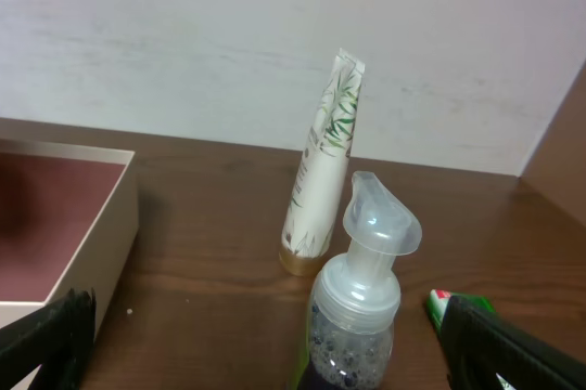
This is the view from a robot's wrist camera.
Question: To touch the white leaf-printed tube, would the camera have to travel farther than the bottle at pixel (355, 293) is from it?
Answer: yes

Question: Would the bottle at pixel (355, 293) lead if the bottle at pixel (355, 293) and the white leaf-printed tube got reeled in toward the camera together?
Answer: yes

